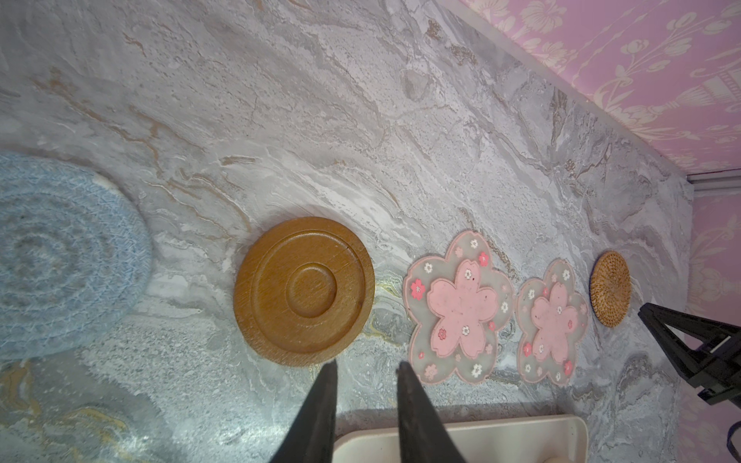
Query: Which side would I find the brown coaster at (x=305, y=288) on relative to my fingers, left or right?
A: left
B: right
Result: A
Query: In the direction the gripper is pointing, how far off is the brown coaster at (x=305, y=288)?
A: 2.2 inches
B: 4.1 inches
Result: B
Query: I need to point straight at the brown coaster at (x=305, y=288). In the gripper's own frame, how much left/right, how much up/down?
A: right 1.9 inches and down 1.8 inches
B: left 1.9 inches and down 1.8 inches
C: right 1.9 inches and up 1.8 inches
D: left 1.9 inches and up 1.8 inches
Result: B
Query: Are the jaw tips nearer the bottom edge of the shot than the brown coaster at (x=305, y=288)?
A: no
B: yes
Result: B
